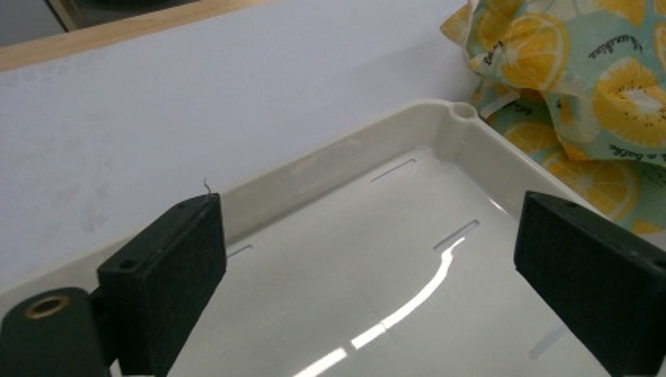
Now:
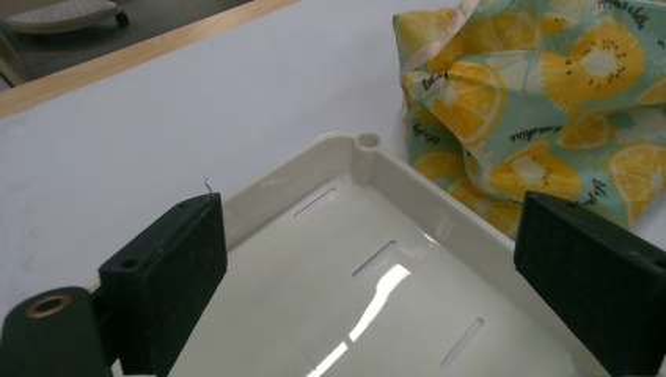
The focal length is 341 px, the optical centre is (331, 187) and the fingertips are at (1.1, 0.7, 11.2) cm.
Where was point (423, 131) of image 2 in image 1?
[513, 102]
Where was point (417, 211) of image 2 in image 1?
[506, 191]
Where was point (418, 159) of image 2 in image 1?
[509, 128]
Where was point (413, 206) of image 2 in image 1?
[504, 186]
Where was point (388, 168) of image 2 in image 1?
[482, 141]
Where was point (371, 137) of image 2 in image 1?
[466, 108]
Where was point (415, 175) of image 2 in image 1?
[510, 147]
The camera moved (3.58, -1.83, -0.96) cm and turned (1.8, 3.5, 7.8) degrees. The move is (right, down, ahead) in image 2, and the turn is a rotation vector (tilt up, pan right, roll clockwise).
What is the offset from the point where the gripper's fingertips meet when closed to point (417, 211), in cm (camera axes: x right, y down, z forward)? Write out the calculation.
In image 1: (506, 191)
Lens distortion: small
With the camera's turn undone = (506, 191) rotated by (-1.8, -3.5, -7.8) degrees = (480, 180)
Shift in x = 480 - 417 = 63 px
Pixels from centre = 480 - 331 = 149 px
Depth = (focal length · move right - pixels from centre · move ahead) / shift = (341 · 3.58 - 149 · (-0.96)) / 63 = (1220.78 - (-143.04)) / 63 = 1363.82 / 63 = 21.6 cm
Right of the camera = (x - centre x) · depth / focal length = (417 - 331) · 21.6 / 341 = 5.4 cm
Down from the camera = (y - centre y) · depth / focal length = (211 - 187) · 21.6 / 341 = 1.5 cm
From the fingertips = (right, down, depth) - fingertips = (5.4, 1.5, 21.6) - (1.1, 0.7, 11.2) = (4.3, 0.8, 10.4) cm
Would the fingertips close on that exact spot? no
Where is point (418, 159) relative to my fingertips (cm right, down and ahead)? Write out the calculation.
In image 1: (509, 128)
Lens distortion: small
With the camera's turn undone = (509, 128) rotated by (-1.8, -3.5, -7.8) degrees = (474, 119)
Shift in x = 474 - 418 = 56 px
Pixels from centre = 474 - 331 = 143 px
Depth = (focal length · move right - pixels from centre · move ahead) / shift = (341 · 3.58 - 143 · (-0.96)) / 56 = (1220.78 - (-137.28)) / 56 = 1358.06 / 56 = 24.3 cm
Right of the camera = (x - centre x) · depth / focal length = (418 - 331) · 24.3 / 341 = 6.2 cm
Down from the camera = (y - centre y) · depth / focal length = (159 - 187) · 24.3 / 341 = -2.0 cm
From the fingertips = (right, down, depth) - fingertips = (6.2, -2.0, 24.3) - (1.1, 0.7, 11.2) = (5.1, -2.7, 13.1) cm
Would the fingertips close on that exact spot? no
